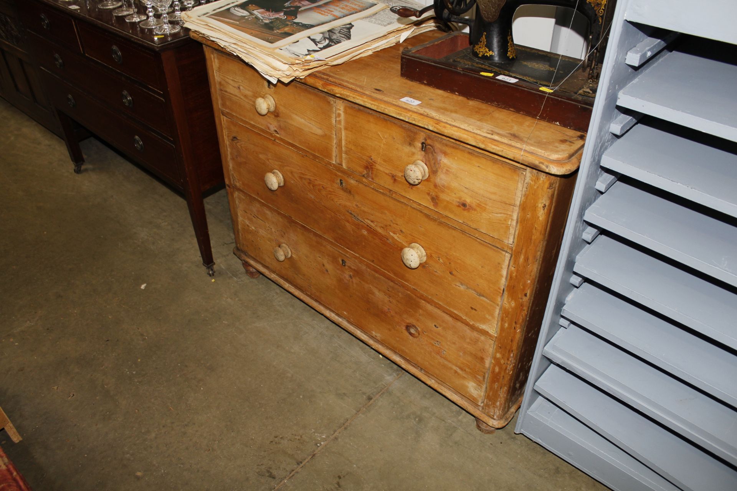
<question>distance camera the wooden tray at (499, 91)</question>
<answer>1.868 metres</answer>
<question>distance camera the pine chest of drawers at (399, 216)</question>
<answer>2.091 metres</answer>
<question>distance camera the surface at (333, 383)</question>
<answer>2.471 metres</answer>
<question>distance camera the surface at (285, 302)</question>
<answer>2.753 metres</answer>
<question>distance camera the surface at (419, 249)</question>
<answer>2.085 metres</answer>
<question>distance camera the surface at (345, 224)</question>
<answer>2.258 metres</answer>
